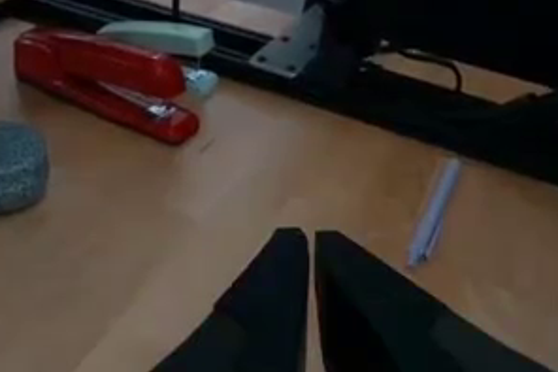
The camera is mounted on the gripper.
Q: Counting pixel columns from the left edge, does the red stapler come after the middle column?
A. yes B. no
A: B.
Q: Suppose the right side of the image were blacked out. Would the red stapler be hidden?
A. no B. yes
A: A.
